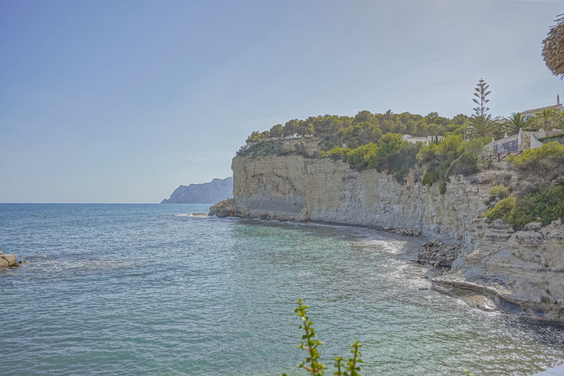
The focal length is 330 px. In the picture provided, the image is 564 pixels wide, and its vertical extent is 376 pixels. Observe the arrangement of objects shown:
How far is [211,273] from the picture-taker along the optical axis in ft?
56.9

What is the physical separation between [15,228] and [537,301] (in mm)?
55280

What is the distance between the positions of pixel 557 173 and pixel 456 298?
6.53 meters

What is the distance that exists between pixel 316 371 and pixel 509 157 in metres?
20.4

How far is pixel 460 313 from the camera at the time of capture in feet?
35.2

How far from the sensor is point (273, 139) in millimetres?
61906

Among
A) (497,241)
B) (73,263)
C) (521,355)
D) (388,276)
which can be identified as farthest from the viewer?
(73,263)

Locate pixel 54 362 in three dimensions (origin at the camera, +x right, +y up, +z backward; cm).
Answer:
(-568, -436, -820)

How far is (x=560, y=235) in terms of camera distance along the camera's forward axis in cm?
1051

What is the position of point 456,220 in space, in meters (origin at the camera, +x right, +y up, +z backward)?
(11.53, -2.15, -21.70)

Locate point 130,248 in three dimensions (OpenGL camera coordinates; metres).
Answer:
(-12.18, -4.91, -26.45)

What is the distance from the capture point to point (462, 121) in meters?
50.9

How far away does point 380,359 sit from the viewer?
8.20 metres

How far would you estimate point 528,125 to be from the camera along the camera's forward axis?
2623 centimetres

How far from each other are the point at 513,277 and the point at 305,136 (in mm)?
53434

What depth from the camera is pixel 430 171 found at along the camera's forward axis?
94.4 feet

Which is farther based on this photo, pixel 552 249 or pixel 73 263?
pixel 73 263

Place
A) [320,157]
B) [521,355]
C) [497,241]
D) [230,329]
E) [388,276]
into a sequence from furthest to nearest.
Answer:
[320,157] > [388,276] > [497,241] > [230,329] > [521,355]

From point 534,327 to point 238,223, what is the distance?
40692mm

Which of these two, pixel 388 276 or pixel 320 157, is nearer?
pixel 388 276

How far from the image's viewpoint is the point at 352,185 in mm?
42531

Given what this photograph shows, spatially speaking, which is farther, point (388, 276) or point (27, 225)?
point (27, 225)

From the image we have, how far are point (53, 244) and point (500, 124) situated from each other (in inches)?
1603
